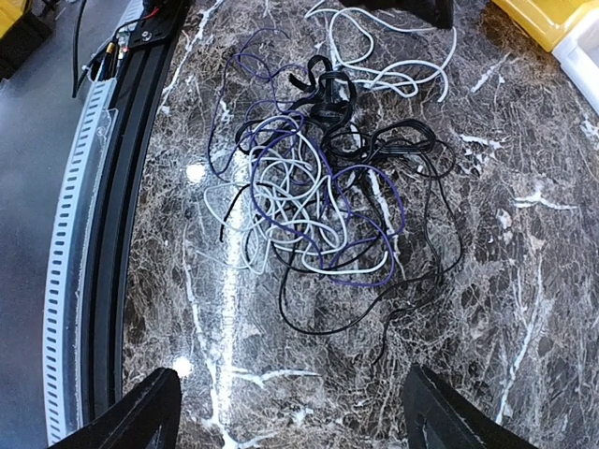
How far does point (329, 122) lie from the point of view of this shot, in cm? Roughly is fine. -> 27
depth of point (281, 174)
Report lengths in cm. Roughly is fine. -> 26
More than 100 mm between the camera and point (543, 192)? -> yes
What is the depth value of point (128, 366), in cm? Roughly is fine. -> 25
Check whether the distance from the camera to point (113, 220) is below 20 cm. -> no
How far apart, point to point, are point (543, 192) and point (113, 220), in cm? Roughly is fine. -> 40
